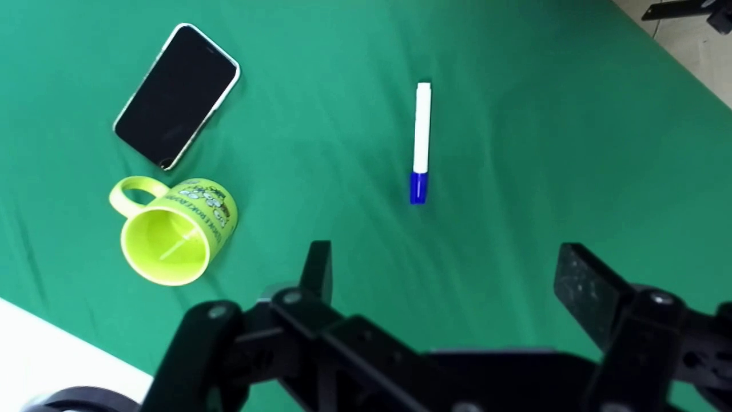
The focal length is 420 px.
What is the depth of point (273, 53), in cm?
43.2
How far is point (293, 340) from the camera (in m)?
0.108
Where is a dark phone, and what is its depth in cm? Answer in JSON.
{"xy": [178, 97], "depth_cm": 44.4}
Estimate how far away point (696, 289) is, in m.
0.521
